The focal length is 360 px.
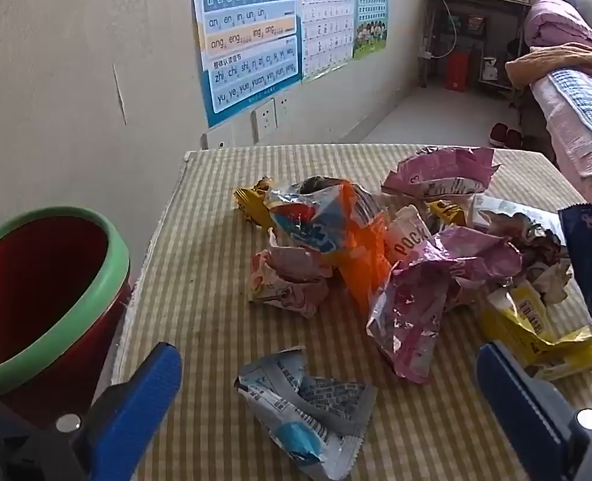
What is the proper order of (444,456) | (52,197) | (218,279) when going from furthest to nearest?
1. (52,197)
2. (218,279)
3. (444,456)

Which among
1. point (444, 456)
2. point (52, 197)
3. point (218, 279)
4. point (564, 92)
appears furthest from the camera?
point (564, 92)

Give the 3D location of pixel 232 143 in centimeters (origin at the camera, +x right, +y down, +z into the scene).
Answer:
(-15.0, -22.6, 81.6)

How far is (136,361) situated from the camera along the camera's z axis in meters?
0.250

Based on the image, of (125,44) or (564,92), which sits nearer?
(125,44)

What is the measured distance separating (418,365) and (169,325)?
0.194m

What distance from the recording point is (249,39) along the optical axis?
74.0 cm

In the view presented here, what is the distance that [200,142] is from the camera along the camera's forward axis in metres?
0.726

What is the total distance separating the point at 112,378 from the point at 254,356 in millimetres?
114

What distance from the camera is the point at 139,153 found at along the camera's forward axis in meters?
0.595

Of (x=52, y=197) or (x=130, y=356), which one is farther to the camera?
(x=52, y=197)

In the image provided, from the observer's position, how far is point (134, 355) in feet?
0.835

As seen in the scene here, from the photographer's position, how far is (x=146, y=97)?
0.564m

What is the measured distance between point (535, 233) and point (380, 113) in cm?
158.5

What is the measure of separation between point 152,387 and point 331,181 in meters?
0.269

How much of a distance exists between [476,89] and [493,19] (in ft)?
1.861

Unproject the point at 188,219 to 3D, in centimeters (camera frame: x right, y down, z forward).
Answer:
(-11.9, -2.3, 38.5)

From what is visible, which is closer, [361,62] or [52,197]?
[52,197]

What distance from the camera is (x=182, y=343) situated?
0.864ft

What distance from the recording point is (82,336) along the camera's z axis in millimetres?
242

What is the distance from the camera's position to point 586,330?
7.19 inches

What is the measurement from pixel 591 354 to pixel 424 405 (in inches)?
4.97

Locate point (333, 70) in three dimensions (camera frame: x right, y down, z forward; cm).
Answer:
(12.1, -58.5, 114.2)
